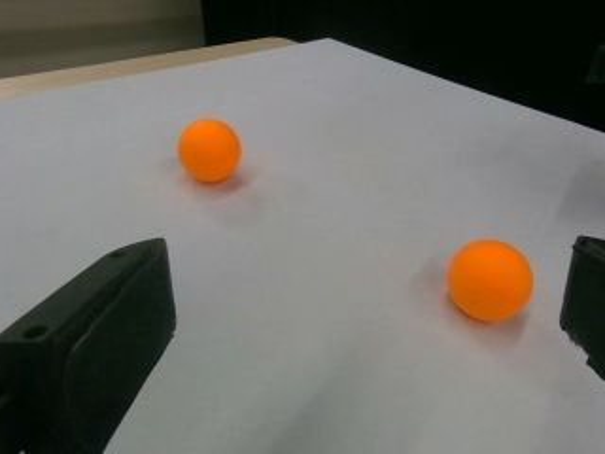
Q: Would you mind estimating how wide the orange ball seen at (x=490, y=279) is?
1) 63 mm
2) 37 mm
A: 2)
